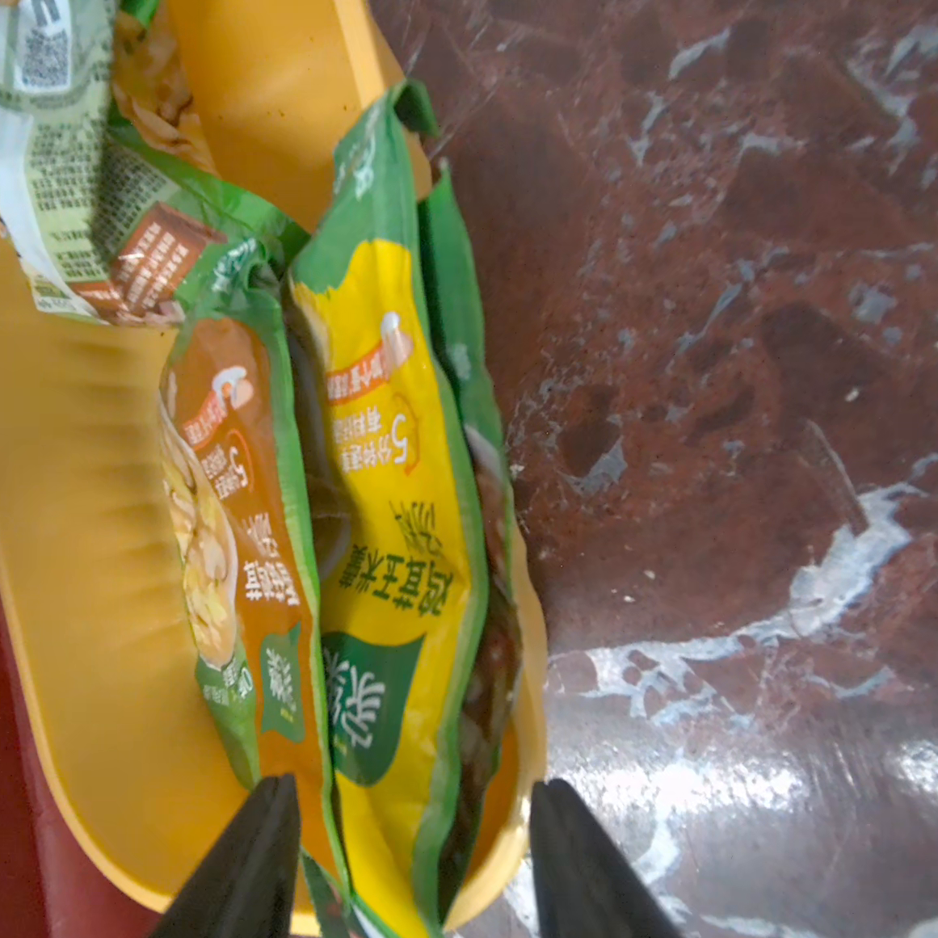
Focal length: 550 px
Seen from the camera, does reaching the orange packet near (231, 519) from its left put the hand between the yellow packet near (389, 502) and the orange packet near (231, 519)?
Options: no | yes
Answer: no
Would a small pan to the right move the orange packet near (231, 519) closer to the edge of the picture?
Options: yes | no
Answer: yes
